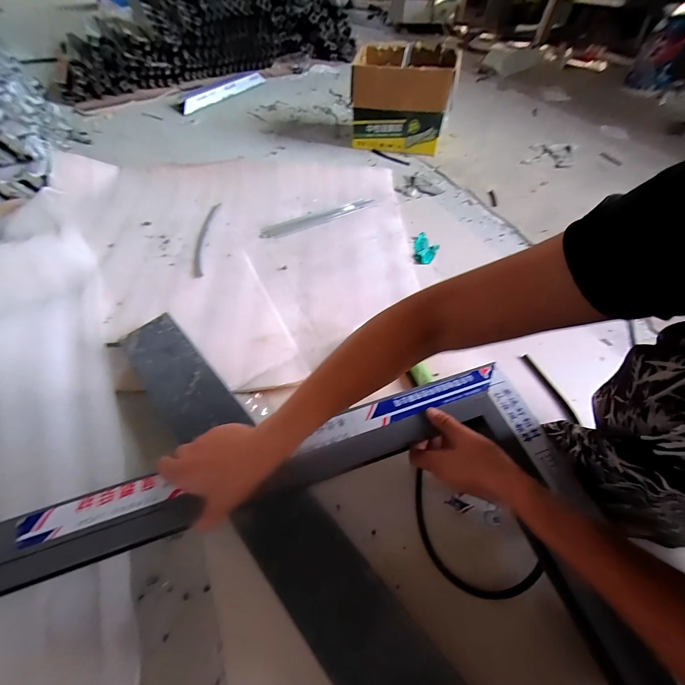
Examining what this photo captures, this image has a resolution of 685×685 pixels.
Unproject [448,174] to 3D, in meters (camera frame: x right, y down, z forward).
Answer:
(0.369, -0.586, 1.005)

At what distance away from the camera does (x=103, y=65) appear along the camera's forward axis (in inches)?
53.04

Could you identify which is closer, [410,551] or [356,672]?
[356,672]

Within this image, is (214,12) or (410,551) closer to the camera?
(410,551)

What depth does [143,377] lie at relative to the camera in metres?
0.503

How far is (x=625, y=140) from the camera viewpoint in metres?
1.090

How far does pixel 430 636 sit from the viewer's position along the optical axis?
0.355m

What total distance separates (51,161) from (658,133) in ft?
7.057

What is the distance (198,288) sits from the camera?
2.257 ft

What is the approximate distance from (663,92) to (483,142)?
1.130m

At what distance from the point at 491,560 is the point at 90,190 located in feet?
4.303

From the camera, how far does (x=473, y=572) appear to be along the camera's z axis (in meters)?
0.392

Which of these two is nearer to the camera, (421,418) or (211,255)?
(421,418)

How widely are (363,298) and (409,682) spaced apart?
1.927 feet

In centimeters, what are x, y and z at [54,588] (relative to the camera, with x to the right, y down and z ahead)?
(-37.2, 31.9, 37.4)

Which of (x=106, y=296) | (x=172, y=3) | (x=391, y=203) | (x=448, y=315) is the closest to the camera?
(x=448, y=315)

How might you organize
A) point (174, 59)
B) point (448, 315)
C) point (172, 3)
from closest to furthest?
point (448, 315), point (172, 3), point (174, 59)

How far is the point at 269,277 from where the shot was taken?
0.712 meters

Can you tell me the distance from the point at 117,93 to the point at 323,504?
6.917 ft

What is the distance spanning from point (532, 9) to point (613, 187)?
66.92 inches

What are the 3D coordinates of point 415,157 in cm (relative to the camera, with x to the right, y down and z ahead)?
(27.4, -69.6, 108.4)

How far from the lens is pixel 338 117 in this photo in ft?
4.335

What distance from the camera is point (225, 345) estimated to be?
607 mm
